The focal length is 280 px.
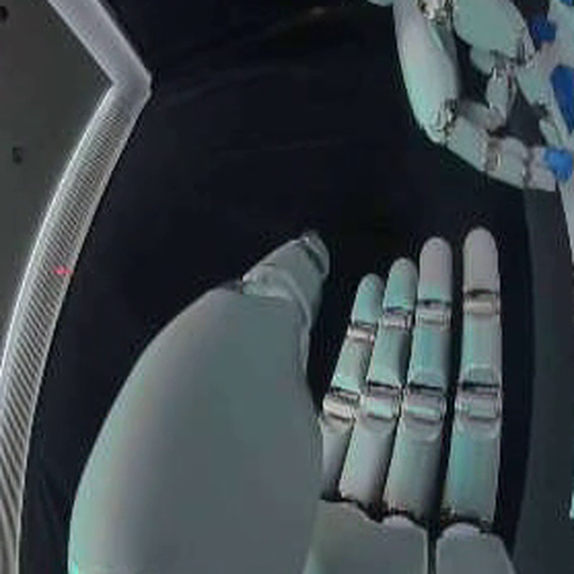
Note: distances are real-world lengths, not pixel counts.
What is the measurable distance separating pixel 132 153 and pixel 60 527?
1325 millimetres

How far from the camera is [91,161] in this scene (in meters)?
1.176

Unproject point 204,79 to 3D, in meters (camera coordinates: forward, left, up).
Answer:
(1.197, 0.385, 0.815)

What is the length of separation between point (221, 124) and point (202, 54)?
1.971 feet

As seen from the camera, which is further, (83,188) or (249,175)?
(83,188)

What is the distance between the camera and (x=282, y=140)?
0.834 meters

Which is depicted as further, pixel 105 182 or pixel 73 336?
pixel 105 182

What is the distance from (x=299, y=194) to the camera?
73.9 centimetres

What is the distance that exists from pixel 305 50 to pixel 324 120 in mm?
398

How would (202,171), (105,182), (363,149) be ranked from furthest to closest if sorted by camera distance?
(105,182), (202,171), (363,149)

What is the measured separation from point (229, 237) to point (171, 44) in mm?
1180

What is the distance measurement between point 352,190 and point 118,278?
81.0 cm

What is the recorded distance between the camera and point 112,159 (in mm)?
1253

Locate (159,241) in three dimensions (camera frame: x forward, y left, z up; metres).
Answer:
(0.875, 0.423, 0.130)

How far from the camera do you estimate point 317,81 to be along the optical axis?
2.917ft

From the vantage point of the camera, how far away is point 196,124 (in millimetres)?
1059

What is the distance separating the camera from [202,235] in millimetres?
809

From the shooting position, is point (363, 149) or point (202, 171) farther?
point (202, 171)

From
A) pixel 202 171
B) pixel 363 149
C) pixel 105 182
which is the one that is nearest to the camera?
pixel 363 149

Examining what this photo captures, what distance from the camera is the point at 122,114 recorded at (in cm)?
131.5

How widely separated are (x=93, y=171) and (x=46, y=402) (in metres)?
0.908

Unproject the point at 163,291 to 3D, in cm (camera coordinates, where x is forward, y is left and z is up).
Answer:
(78.8, 36.9, -0.3)

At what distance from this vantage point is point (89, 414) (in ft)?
2.385
